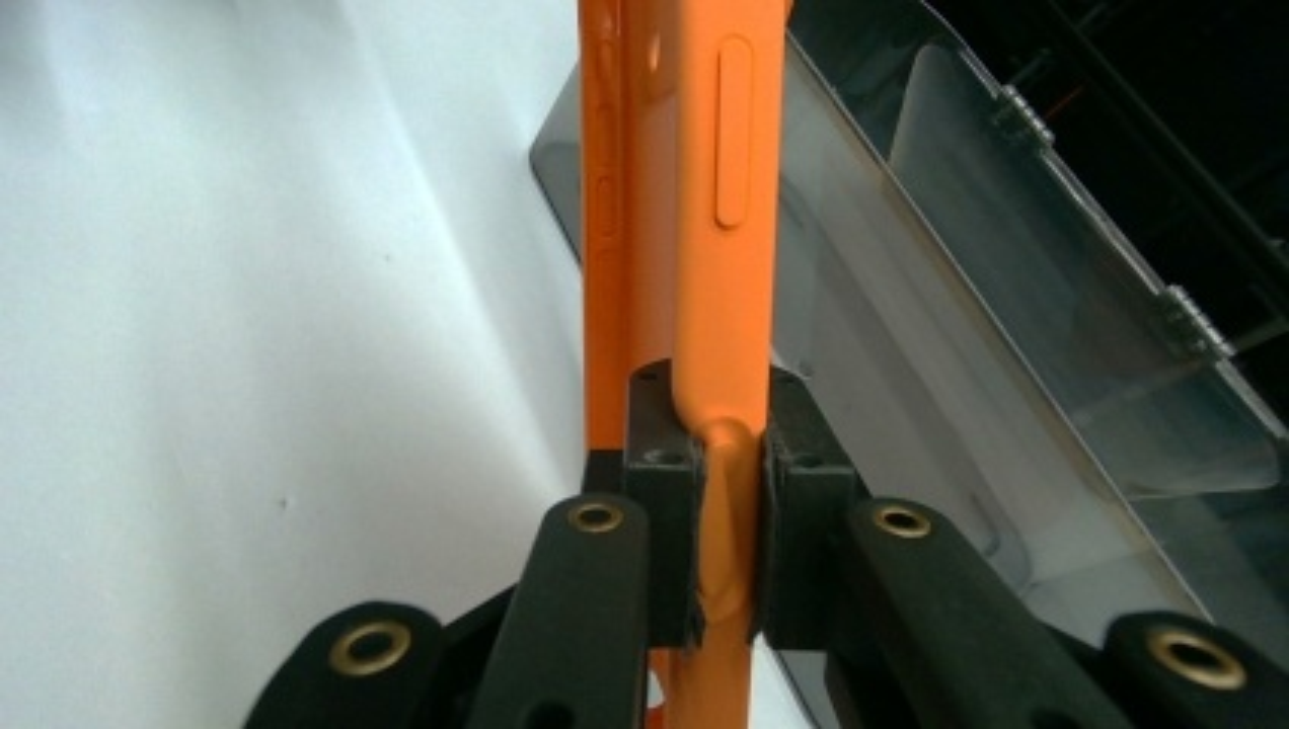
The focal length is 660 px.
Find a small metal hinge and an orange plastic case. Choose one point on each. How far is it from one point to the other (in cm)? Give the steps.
Small metal hinge: pixel (1196, 341), depth ~ 23.6 cm
Orange plastic case: pixel (682, 59), depth ~ 6.9 cm
Gap in the image plane ~ 19.6 cm
Depth gap = 23.6 - 6.9 = 16.7 cm
Distance = sqrt(gap in the image plane**2 + depth gap**2) = sqrt(19.6**2 + 16.7**2) = 25.7 cm
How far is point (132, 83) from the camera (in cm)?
16.5
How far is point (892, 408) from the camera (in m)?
0.279
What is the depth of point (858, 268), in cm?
30.2
